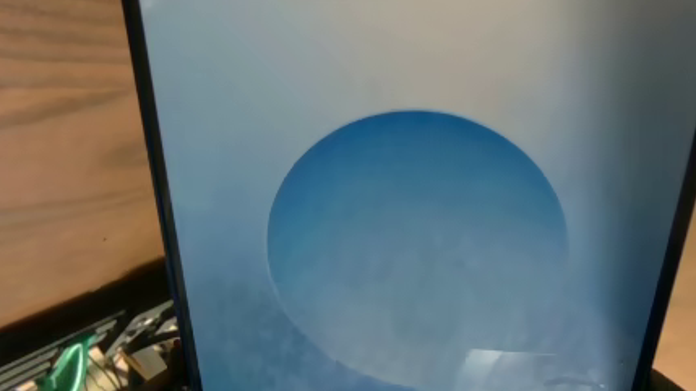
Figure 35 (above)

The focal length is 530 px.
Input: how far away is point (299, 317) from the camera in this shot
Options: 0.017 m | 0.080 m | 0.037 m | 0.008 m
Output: 0.080 m
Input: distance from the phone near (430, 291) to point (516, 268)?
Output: 0.013 m
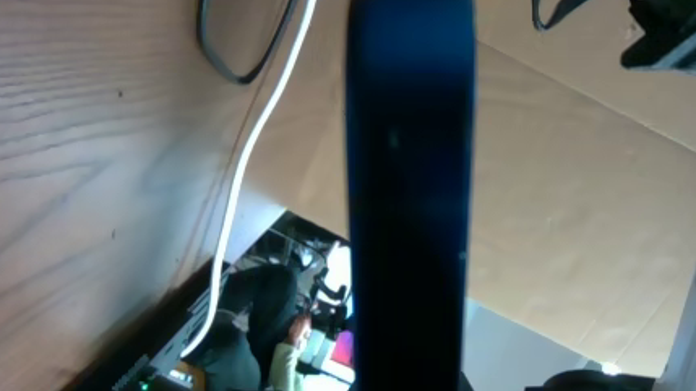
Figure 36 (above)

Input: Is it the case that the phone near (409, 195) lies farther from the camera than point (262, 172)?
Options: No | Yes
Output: No
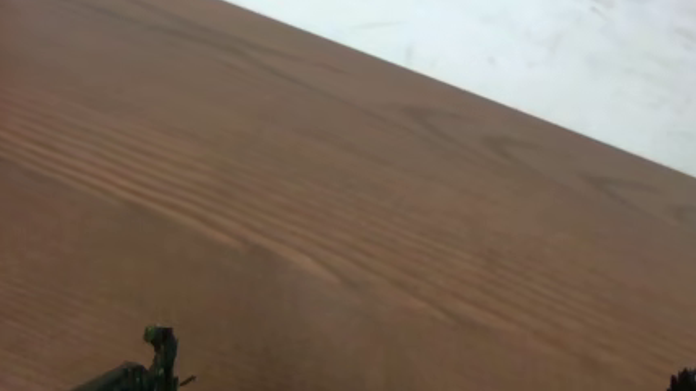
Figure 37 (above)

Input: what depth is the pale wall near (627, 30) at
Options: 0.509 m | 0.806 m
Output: 0.509 m
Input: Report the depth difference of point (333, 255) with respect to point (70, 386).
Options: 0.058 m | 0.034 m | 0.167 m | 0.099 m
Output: 0.099 m
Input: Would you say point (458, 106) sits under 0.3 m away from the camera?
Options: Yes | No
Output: No
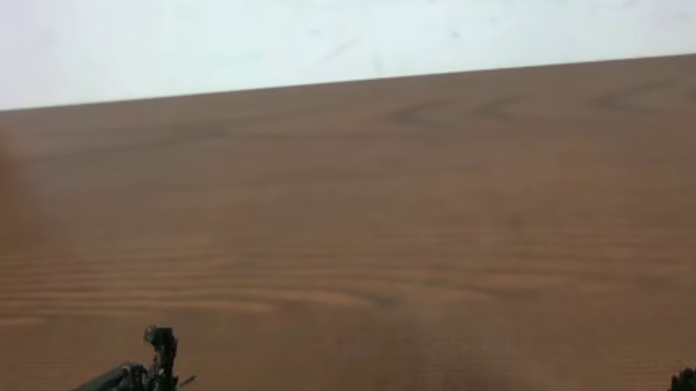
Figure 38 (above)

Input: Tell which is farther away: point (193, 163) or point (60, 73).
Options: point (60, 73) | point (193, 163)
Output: point (60, 73)
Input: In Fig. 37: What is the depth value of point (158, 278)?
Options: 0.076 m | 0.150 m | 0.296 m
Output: 0.296 m
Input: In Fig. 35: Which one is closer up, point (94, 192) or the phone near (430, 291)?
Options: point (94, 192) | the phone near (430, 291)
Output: the phone near (430, 291)
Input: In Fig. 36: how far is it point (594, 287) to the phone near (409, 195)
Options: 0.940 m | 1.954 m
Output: 0.940 m
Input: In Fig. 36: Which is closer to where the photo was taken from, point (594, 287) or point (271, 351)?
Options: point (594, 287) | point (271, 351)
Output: point (594, 287)
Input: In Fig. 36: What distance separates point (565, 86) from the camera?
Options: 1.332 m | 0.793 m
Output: 0.793 m
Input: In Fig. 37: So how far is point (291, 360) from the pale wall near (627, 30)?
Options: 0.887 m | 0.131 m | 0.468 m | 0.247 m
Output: 0.468 m
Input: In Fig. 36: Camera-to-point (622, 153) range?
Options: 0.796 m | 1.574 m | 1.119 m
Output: 0.796 m
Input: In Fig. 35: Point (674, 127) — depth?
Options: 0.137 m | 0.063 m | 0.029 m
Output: 0.063 m
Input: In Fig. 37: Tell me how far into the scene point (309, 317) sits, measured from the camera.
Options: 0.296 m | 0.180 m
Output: 0.296 m
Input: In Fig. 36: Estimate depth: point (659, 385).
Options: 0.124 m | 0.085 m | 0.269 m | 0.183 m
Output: 0.269 m
